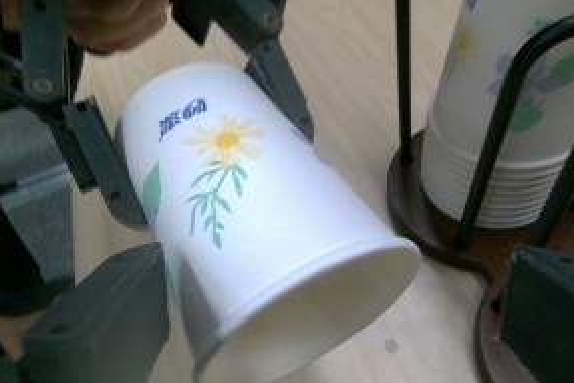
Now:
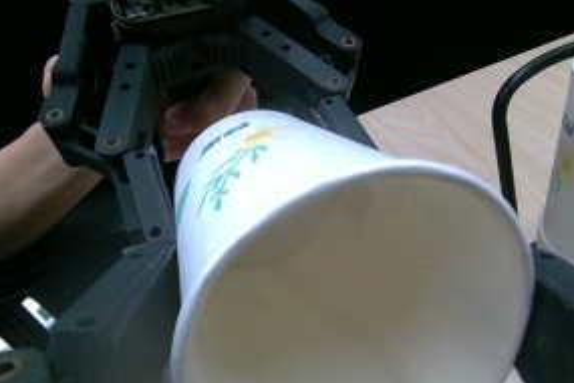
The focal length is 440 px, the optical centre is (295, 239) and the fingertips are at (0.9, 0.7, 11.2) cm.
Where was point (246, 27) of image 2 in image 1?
out of view
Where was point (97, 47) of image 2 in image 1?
out of view
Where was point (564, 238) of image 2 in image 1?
[451, 125]
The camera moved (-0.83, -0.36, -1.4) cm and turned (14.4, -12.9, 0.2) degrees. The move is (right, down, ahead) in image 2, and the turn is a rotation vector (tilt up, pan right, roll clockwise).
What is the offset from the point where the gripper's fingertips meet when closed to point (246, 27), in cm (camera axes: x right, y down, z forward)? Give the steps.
Same point in image 1: out of view, so can't triangulate
Estimated depth ~ 15.8 cm
Right of the camera = (x - centre x) * depth / focal length = (246 - 295) * 15.8 / 440 = -1.8 cm
Down from the camera = (y - centre y) * depth / focal length = (27 - 239) * 15.8 / 440 = -7.6 cm
From the fingertips = (right, down, depth) - fingertips = (-1.8, -7.6, 15.8) - (0.9, 0.7, 11.2) = (-2.7, -8.3, 4.6) cm
Between the fingers? no
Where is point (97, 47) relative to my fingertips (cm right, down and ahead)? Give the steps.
Same point in image 1: out of view, so can't triangulate
Estimated depth ~ 15.5 cm
Right of the camera = (x - centre x) * depth / focal length = (97 - 295) * 15.5 / 440 = -7.0 cm
Down from the camera = (y - centre y) * depth / focal length = (47 - 239) * 15.5 / 440 = -6.8 cm
From the fingertips = (right, down, depth) - fingertips = (-7.0, -6.8, 15.5) - (0.9, 0.7, 11.2) = (-7.9, -7.5, 4.3) cm
Between the fingers? no
